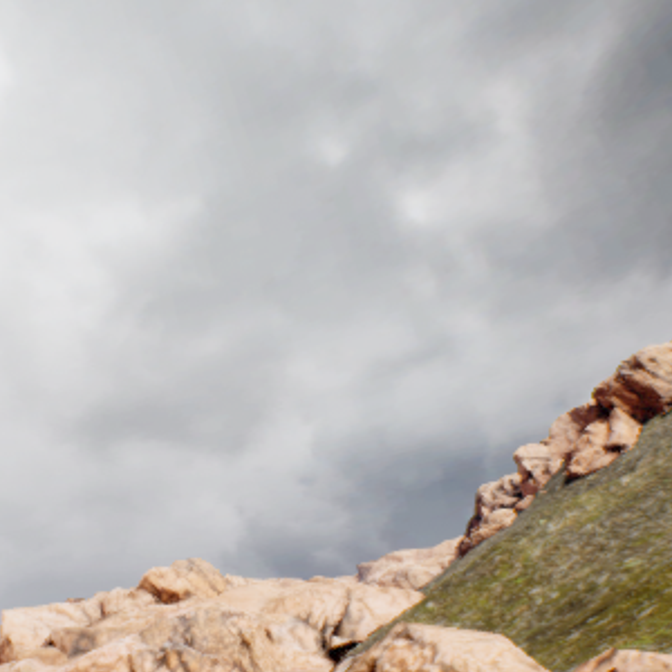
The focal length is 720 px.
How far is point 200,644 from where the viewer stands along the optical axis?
6723cm

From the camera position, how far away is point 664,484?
3275 inches

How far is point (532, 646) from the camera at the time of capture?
50862 mm

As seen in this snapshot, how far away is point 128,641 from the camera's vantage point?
215ft

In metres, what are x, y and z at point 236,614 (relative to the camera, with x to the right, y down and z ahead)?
(-10.71, 30.31, 71.97)

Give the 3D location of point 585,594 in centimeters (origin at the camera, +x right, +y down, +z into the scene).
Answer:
(2011, 2217, 6097)

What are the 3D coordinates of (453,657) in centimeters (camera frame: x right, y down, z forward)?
(480, 1374, 2946)

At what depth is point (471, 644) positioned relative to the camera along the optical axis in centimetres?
3108

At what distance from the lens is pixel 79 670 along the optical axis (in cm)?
6148

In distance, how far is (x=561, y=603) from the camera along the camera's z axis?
63182 millimetres

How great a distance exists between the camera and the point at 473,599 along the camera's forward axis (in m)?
74.8

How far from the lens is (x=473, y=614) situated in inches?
2805
